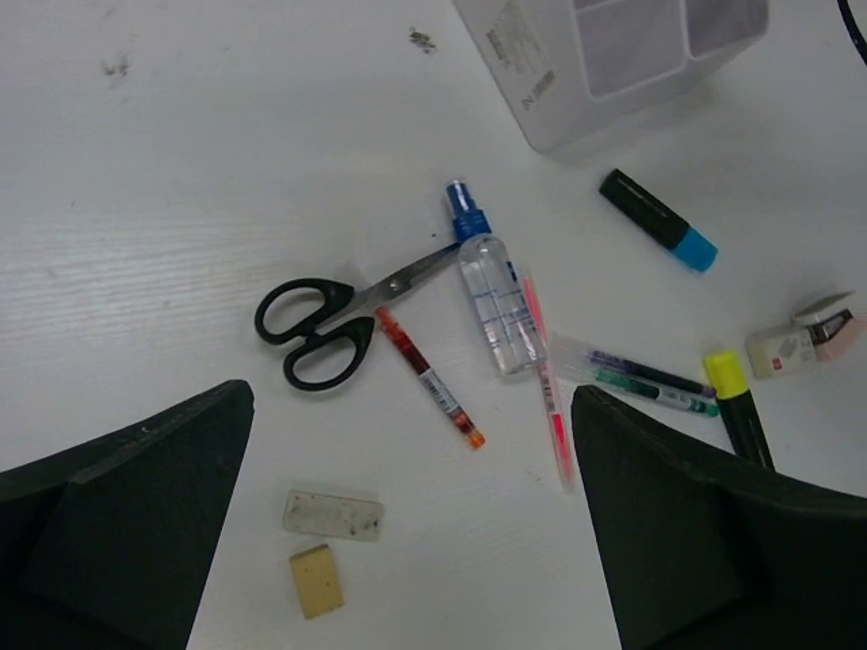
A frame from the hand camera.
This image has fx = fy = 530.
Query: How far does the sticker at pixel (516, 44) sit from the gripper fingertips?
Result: I estimate 30.0 centimeters.
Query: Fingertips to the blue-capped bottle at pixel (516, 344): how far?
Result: Looks like 19.4 centimeters.
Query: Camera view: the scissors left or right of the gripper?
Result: That's left.
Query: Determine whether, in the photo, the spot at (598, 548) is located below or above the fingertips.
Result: In the photo, the spot at (598, 548) is below the fingertips.
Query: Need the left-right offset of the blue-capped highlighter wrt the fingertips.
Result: Something like 16.9 centimeters to the right.
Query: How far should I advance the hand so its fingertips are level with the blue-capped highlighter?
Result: 23.8 centimeters or so.
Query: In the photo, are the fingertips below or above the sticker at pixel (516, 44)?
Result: The fingertips appear below the sticker at pixel (516, 44) in the photo.
